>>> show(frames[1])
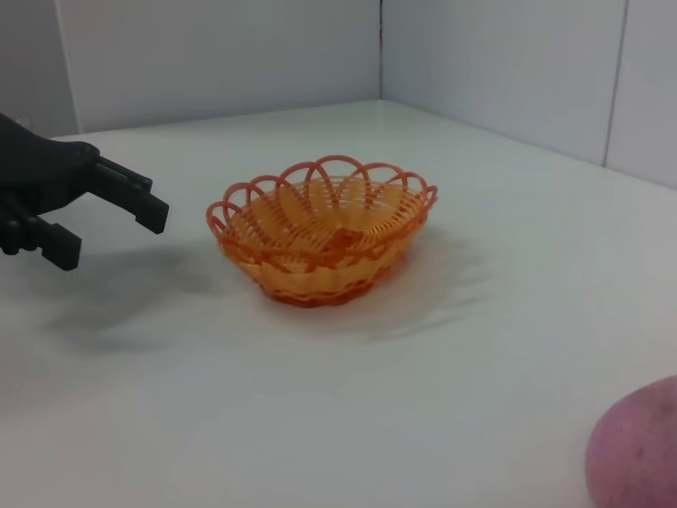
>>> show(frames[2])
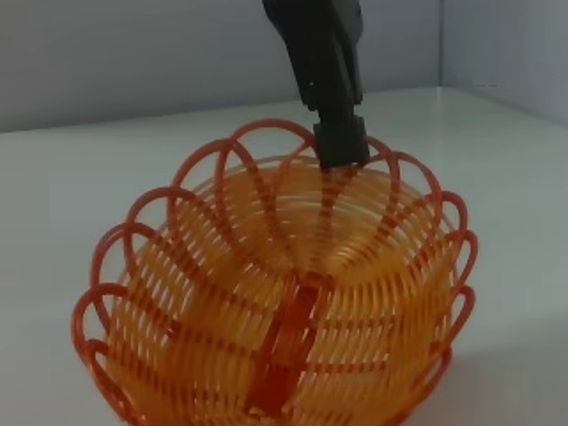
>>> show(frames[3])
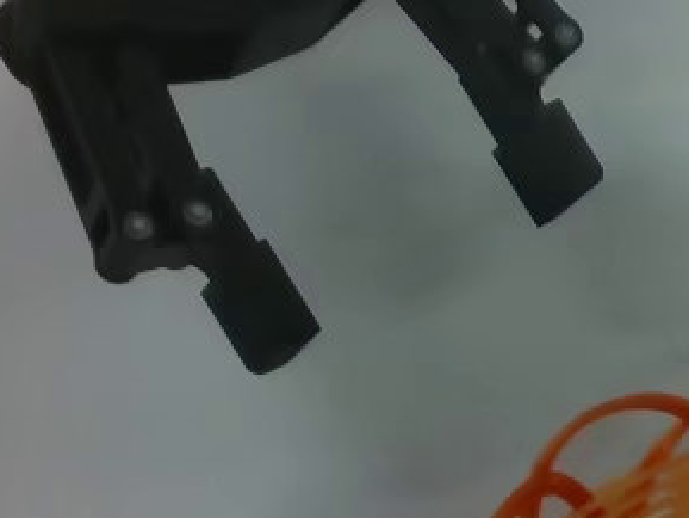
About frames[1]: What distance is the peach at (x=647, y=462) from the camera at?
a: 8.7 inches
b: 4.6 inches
a
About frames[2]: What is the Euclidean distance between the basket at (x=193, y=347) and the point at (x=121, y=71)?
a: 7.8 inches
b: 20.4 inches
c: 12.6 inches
b
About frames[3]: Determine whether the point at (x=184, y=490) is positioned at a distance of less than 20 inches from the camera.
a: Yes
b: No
a
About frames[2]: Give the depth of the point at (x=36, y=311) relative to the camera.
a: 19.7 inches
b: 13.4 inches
a
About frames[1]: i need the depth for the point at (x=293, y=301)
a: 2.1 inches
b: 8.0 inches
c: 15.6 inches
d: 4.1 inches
c
